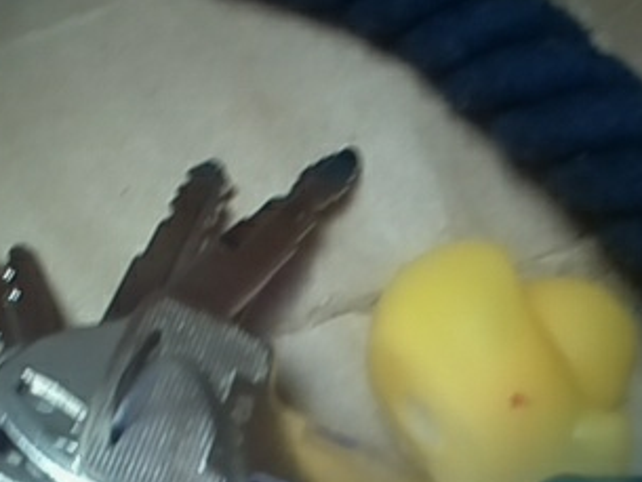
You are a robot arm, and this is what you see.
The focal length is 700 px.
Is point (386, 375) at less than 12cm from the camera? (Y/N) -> Y
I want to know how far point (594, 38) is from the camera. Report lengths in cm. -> 10.3cm
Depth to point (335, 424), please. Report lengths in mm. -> 96mm
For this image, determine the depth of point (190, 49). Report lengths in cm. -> 11.2cm
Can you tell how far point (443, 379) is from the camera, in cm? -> 7.4cm
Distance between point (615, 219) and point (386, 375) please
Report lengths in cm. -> 3.4cm
